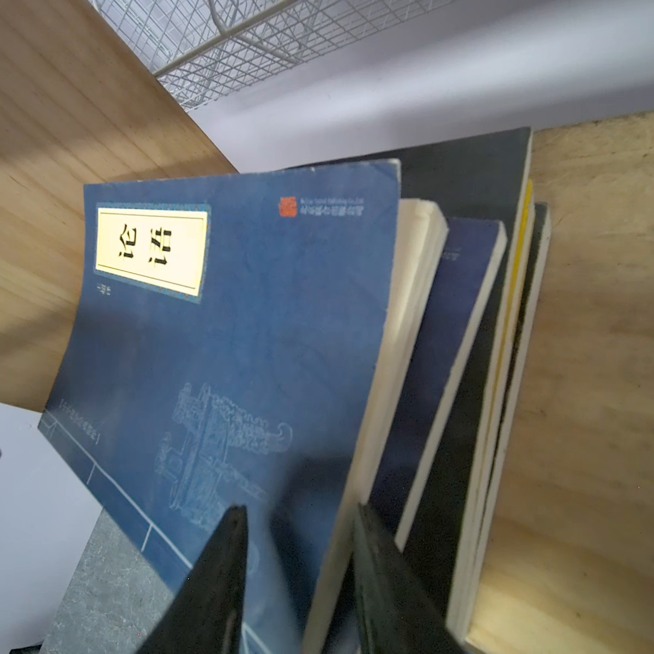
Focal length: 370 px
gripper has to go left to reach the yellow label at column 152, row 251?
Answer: yes
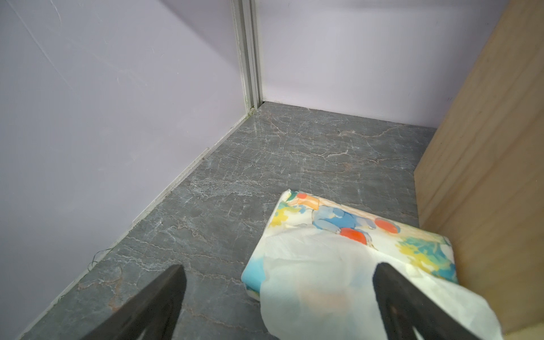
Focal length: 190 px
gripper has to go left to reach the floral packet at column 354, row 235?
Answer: no
